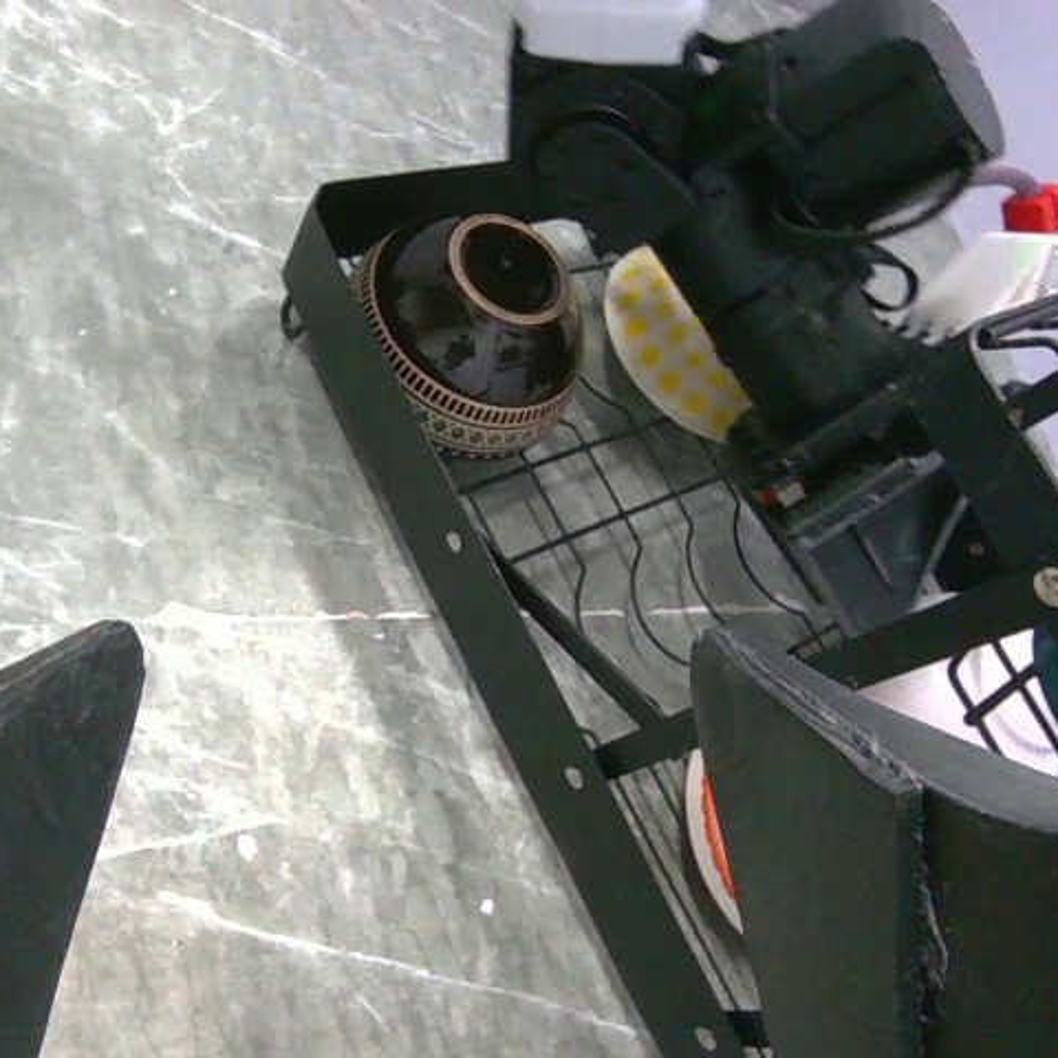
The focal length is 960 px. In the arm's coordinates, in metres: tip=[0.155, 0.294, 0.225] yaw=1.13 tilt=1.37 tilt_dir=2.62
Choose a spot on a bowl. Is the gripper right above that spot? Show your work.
Bowl: at (463, 281)
Where the gripper would land: (185, 846)
Error right in the picture ≈ 0.064 m
Error up in the picture ≈ 0.202 m
Picture right, in the arm's axes = (cos(yaw), sin(yaw)) = (cos(1.13), sin(1.13)) = (0.427, 0.904)
Picture up, in the arm's axes = (-sin(yaw), cos(yaw)) = (-0.904, 0.427)
Move = error right × picture right + error up × picture up = 0.064 × (0.427, 0.904) + 0.202 × (-0.904, 0.427) = (-0.155, 0.144) m
Target = tip + move = (0.155, 0.294) + (-0.155, 0.144) = (0.000, 0.438) m
Length of the move = √((-0.155)² + 0.144²) = 0.212 m
Lined up (within 0.02 m)? 0.212 ≥ 0.02, so no
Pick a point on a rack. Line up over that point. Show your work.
Rack: at (594, 545)
Where the gripper would land: (185, 846)
Error right in the picture ≈ 0.172 m
Error up in the picture ≈ 0.150 m
Picture right, in the arm's axes = (cos(yaw), sin(yaw)) = (cos(1.13), sin(1.13)) = (0.427, 0.904)
Picture up, in the arm's axes = (-sin(yaw), cos(yaw)) = (-0.904, 0.427)
Move = error right × picture right + error up × picture up = 0.172 × (0.427, 0.904) + 0.150 × (-0.904, 0.427) = (-0.062, 0.220) m
Target = tip + move = (0.155, 0.294) + (-0.062, 0.220) = (0.093, 0.514) m
Length of the move = √((-0.062)² + 0.220²) = 0.229 m
Already lined up (within 0.02 m)? 0.229 ≥ 0.02, so no
